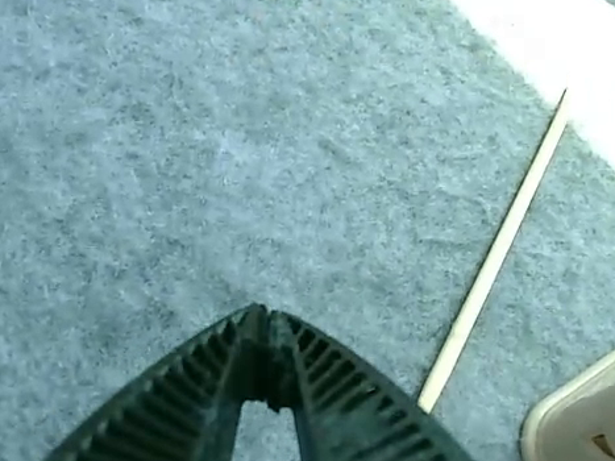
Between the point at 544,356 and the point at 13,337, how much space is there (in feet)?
0.558

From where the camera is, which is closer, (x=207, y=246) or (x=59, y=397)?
(x=59, y=397)

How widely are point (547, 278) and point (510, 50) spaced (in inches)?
4.87

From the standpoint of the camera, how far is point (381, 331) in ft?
0.651

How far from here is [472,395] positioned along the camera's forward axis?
19.4cm

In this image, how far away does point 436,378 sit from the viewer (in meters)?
0.192

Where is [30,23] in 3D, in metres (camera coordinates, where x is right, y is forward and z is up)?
(-0.109, 0.232, 0.082)

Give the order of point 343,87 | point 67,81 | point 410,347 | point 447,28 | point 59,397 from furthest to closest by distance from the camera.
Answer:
point 447,28 → point 343,87 → point 67,81 → point 410,347 → point 59,397

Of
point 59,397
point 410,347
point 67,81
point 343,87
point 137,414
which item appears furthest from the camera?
point 343,87

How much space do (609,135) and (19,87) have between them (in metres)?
0.250

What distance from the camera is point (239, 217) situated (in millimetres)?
208

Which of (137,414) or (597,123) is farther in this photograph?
(597,123)

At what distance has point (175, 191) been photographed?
208 mm

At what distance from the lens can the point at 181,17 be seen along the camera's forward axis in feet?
0.822

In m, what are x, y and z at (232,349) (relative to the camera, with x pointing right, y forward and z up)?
(-0.014, 0.116, -0.023)

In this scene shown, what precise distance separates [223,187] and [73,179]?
1.99 inches

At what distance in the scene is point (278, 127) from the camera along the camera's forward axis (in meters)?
0.232

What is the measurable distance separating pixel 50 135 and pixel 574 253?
0.201m

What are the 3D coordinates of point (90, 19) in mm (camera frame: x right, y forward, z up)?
(-88, 239, 86)

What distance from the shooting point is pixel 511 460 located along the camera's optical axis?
0.187 metres

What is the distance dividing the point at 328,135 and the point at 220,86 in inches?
1.88

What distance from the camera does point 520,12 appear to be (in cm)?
30.5

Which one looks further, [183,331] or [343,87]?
[343,87]
